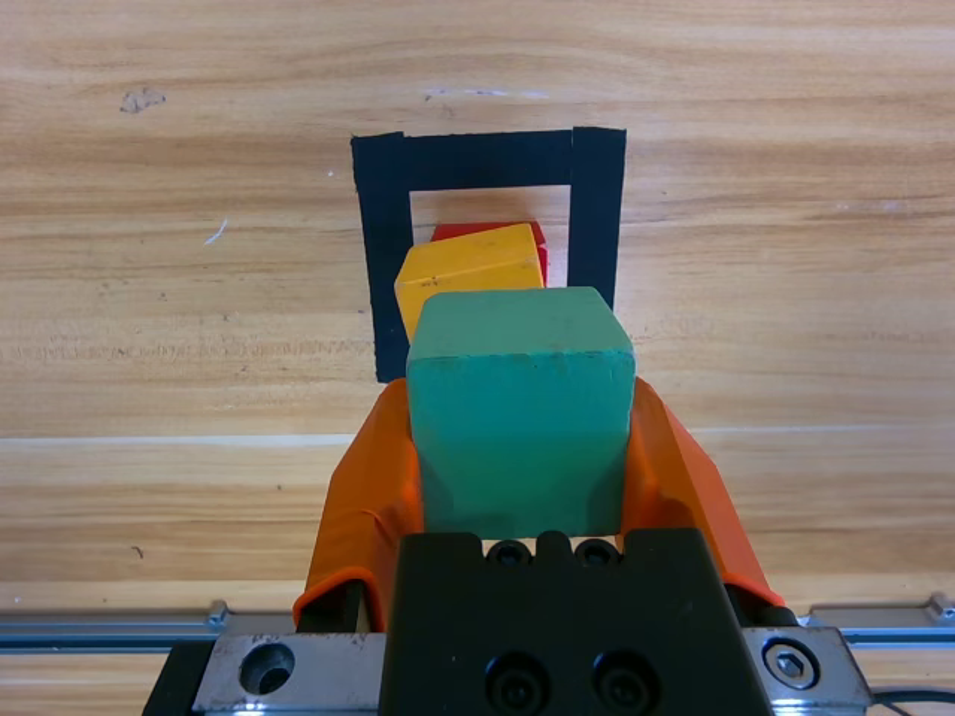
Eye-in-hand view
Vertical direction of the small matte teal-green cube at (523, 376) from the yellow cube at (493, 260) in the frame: down
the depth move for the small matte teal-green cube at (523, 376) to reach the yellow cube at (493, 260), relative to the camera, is farther
